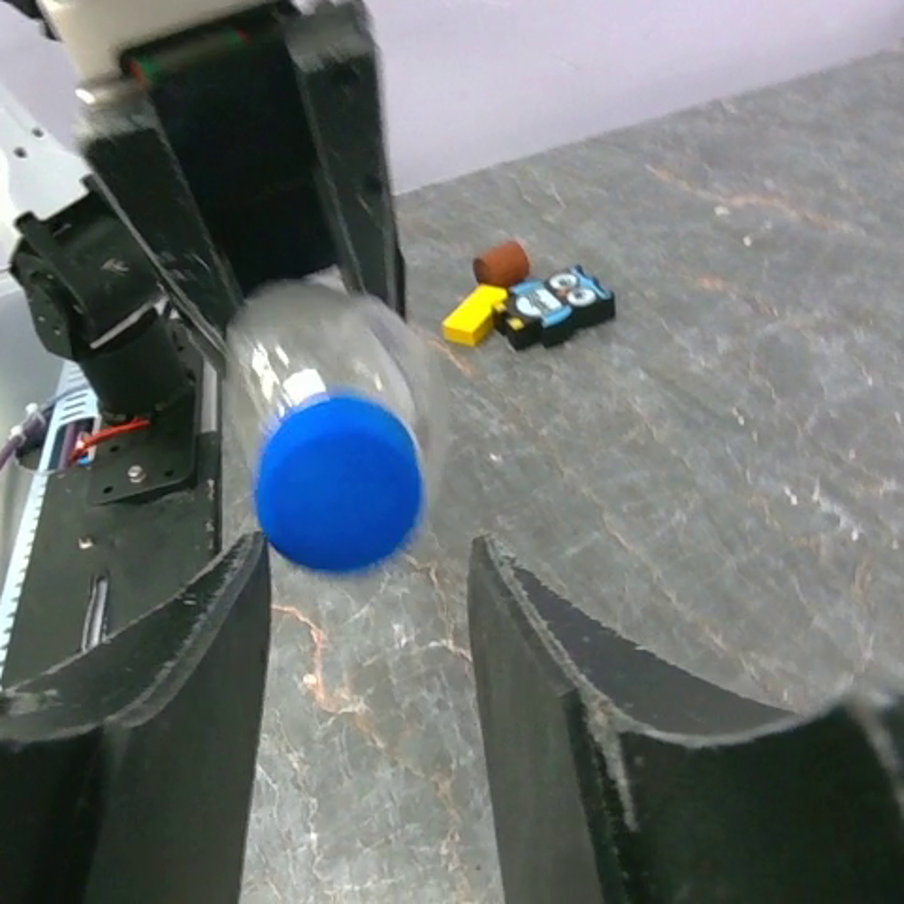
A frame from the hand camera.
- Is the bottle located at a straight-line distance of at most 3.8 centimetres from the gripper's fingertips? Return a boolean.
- true
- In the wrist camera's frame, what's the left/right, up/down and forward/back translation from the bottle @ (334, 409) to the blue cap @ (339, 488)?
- right: 0.1 centimetres; down: 1.4 centimetres; back: 0.2 centimetres
